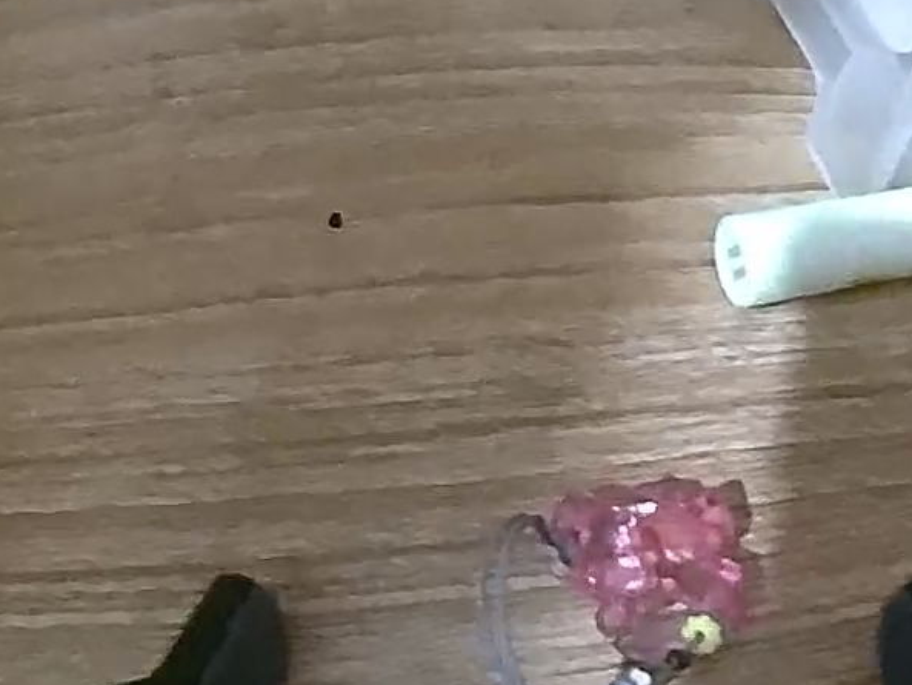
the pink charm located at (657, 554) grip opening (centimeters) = 3
